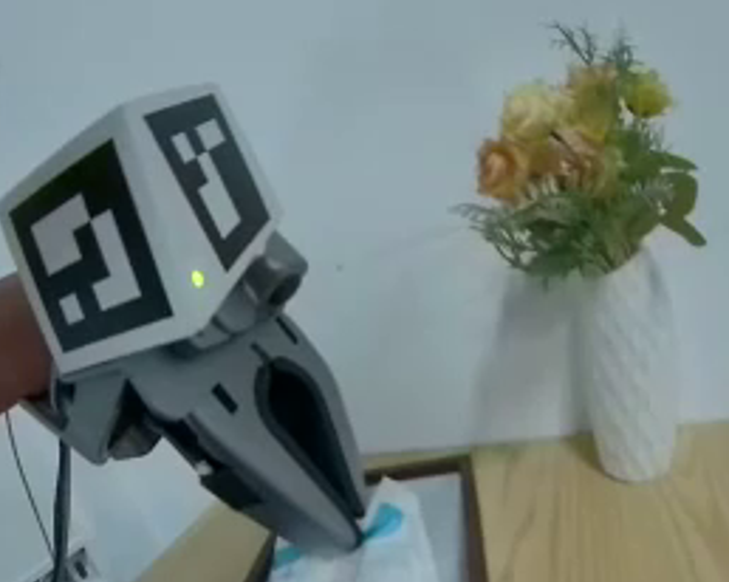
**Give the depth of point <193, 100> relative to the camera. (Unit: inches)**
5.3 inches

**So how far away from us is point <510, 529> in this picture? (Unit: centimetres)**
29.6 centimetres

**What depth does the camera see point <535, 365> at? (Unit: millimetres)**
419 millimetres

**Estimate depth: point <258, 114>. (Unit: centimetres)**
48.5 centimetres

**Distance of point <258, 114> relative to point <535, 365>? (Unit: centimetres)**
38.9 centimetres

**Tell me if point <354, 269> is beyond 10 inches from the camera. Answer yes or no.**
Yes

